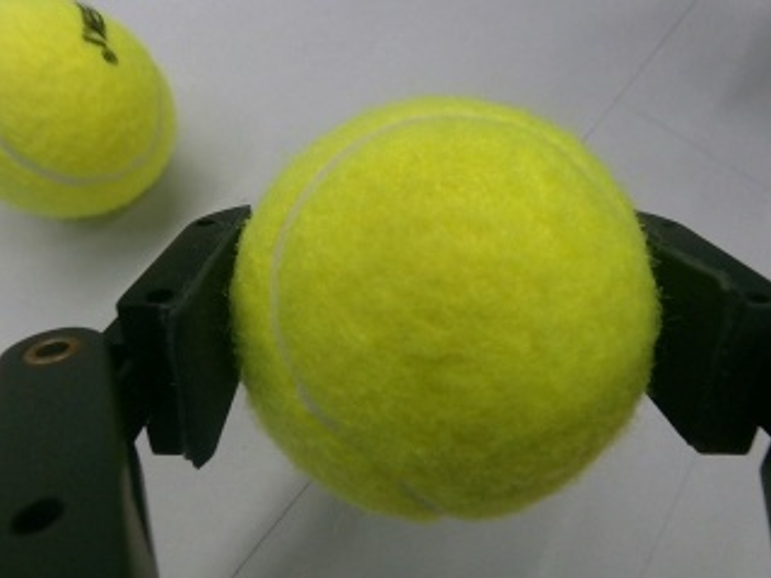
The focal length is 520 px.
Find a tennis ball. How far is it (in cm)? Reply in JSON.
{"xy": [442, 292], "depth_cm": 7.1}
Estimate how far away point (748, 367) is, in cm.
7.9
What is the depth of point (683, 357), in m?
0.088
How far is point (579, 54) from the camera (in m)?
0.250
